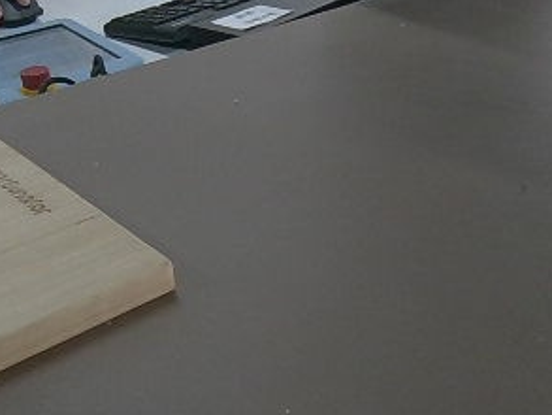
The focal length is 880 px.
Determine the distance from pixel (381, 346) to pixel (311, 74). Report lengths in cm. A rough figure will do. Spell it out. Thirty-four centimetres.
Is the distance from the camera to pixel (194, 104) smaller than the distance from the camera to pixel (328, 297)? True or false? False.
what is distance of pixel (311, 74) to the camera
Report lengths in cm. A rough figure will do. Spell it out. Sixty-eight centimetres.
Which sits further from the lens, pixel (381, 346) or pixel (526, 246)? Pixel (526, 246).
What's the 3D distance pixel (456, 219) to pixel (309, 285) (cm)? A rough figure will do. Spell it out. Ten centimetres.
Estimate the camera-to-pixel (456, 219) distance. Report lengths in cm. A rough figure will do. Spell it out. Forty-seven centimetres.
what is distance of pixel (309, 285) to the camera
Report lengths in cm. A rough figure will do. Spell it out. Forty-two centimetres.
